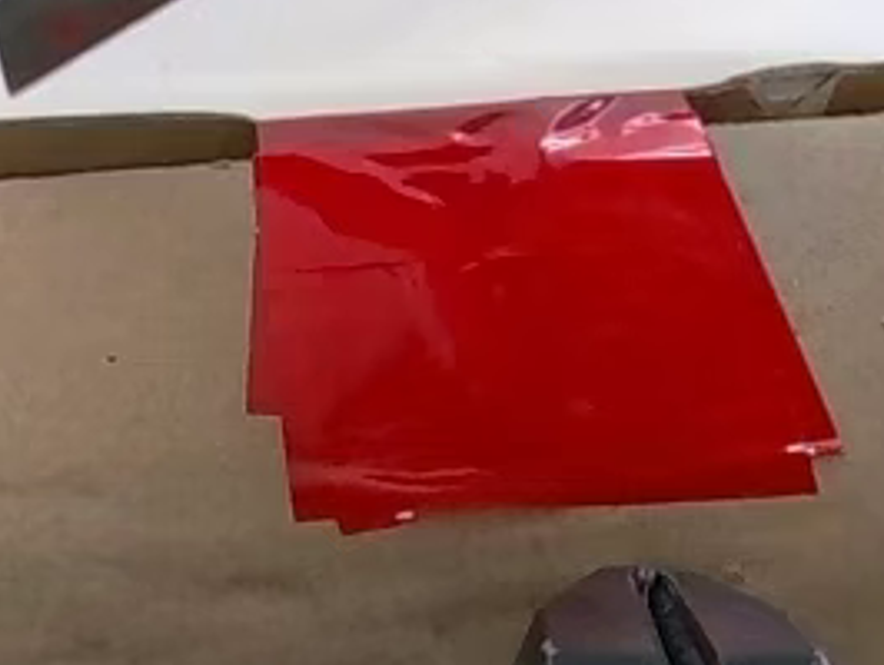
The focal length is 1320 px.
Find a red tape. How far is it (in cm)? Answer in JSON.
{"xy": [513, 304], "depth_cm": 12.2}
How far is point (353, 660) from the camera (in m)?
0.101
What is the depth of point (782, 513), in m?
0.113
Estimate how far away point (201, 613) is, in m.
0.103
